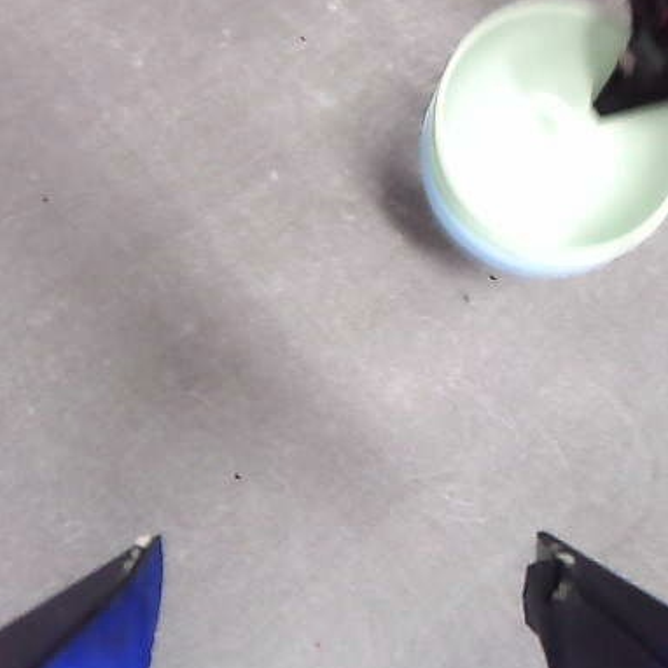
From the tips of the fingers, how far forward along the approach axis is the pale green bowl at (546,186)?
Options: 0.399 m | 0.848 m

0.399 m

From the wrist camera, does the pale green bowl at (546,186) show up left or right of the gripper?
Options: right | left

right

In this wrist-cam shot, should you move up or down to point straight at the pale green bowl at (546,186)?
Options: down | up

up

